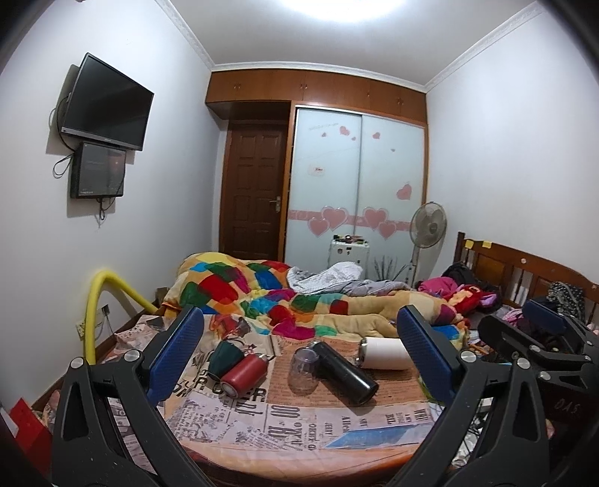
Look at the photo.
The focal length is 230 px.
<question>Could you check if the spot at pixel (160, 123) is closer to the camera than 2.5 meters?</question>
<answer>Yes.</answer>
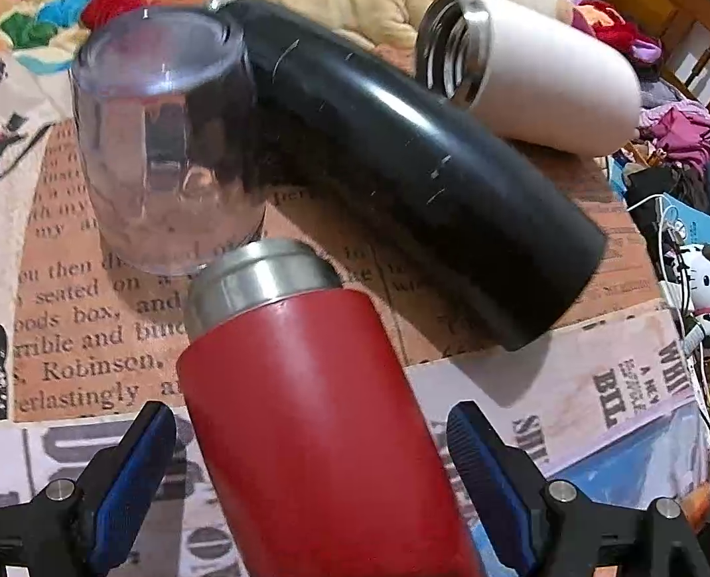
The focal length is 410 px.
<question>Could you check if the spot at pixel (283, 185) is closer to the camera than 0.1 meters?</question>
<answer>No.</answer>
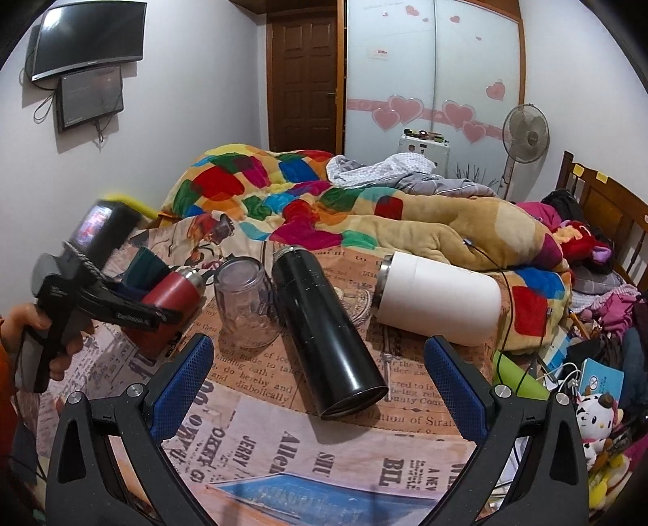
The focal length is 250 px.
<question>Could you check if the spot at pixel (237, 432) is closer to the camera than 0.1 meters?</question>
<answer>No.</answer>
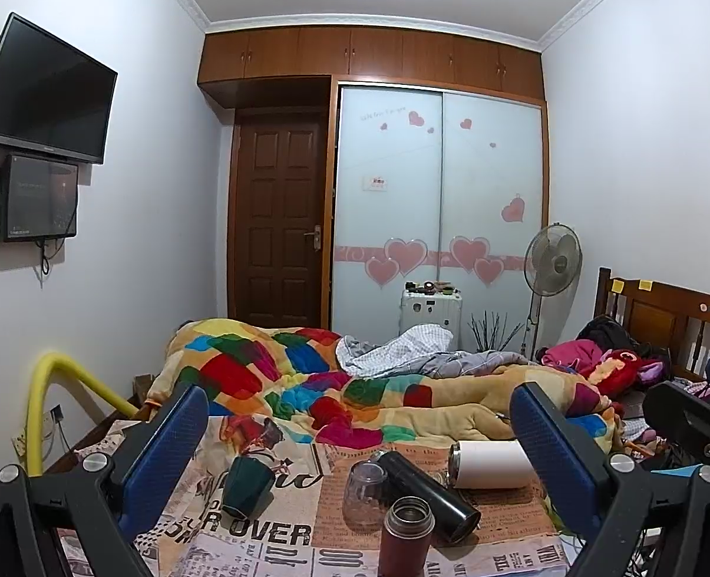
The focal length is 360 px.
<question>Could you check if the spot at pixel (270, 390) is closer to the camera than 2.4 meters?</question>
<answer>Yes.</answer>
